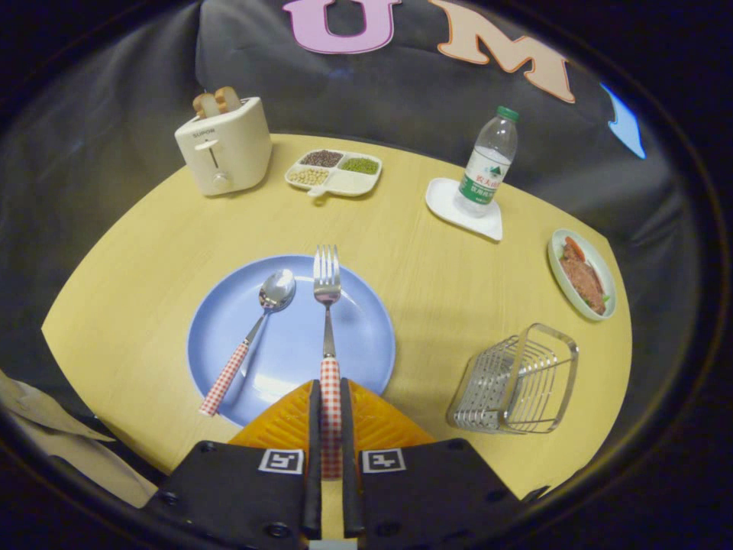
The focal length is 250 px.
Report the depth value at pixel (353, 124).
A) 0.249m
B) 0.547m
B) 0.547m
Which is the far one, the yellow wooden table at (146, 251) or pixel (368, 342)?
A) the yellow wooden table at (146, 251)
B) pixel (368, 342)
A) the yellow wooden table at (146, 251)
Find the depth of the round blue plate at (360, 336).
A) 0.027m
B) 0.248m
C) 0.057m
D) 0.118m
B) 0.248m
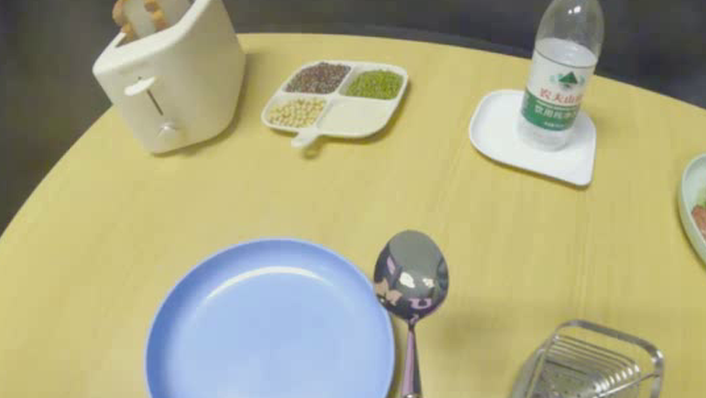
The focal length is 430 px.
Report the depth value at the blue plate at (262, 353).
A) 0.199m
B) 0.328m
B) 0.328m
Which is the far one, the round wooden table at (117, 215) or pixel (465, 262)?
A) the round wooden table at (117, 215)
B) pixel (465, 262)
A) the round wooden table at (117, 215)
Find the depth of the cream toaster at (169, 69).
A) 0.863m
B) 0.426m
B) 0.426m
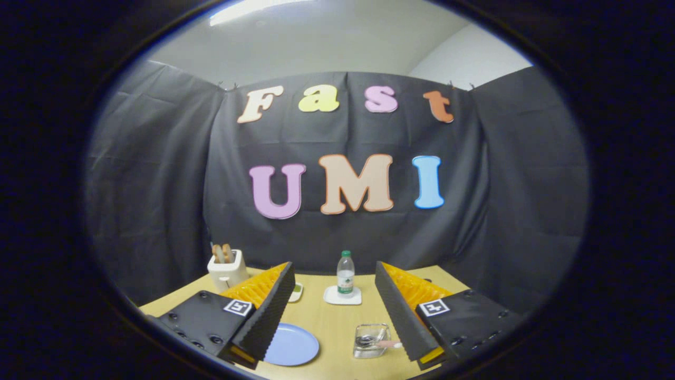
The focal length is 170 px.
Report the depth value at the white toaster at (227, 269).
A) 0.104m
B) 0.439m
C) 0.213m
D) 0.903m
B) 0.439m
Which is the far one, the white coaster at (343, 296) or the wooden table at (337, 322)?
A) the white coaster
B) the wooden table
A) the white coaster
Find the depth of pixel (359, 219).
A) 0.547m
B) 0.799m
B) 0.799m
